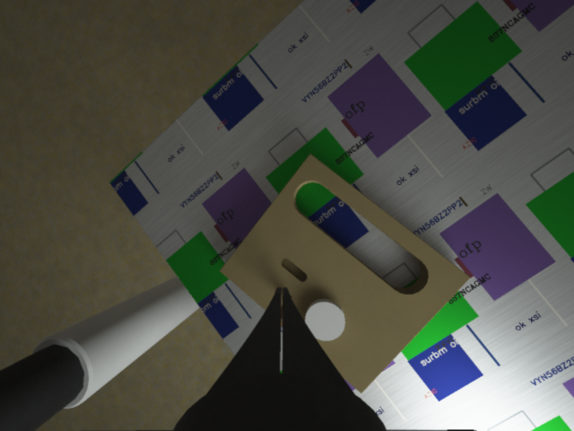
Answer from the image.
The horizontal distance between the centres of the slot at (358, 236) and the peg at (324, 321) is 8.7 centimeters.
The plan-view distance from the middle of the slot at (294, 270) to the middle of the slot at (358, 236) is 7.1 centimeters.
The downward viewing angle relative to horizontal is 81°.
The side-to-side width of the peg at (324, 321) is 3.8 centimeters.
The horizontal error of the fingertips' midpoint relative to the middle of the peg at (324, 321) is 6.1 centimeters.
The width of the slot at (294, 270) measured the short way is 1.0 centimeters.
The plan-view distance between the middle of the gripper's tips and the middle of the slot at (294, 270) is 0.8 centimeters.
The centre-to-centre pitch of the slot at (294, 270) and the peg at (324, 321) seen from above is 5.6 centimeters.
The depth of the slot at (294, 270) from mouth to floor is 0.8 centimeters.
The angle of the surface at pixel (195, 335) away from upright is 90°.
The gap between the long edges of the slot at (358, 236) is 3.7 centimeters.
